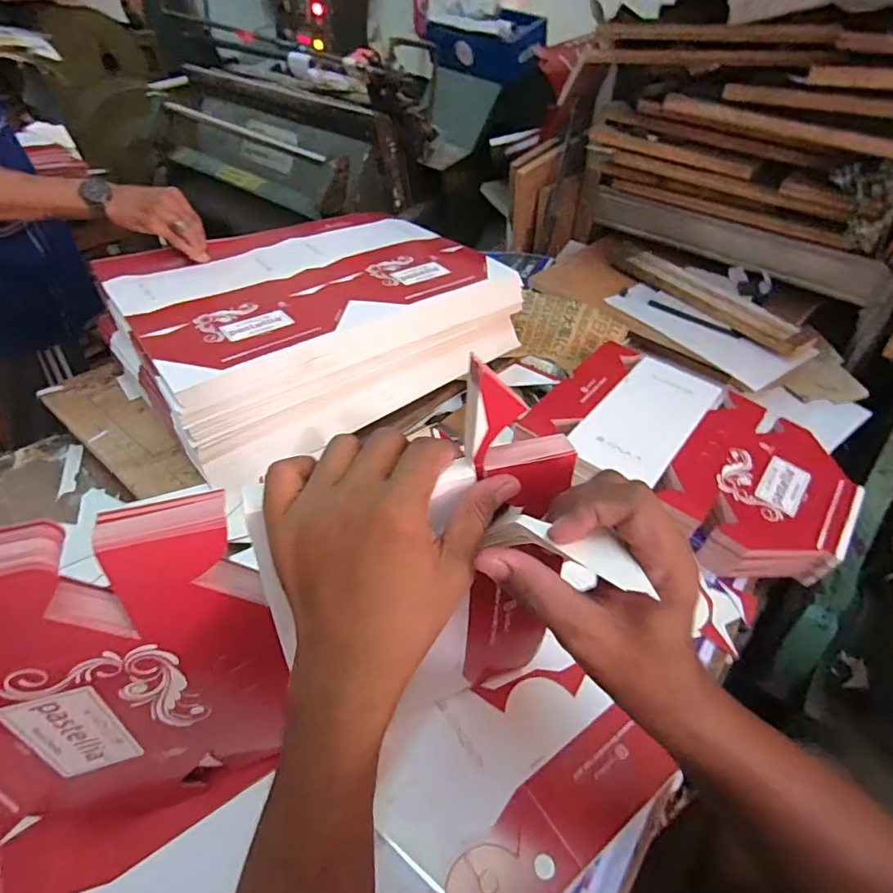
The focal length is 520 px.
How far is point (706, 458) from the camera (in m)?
0.667
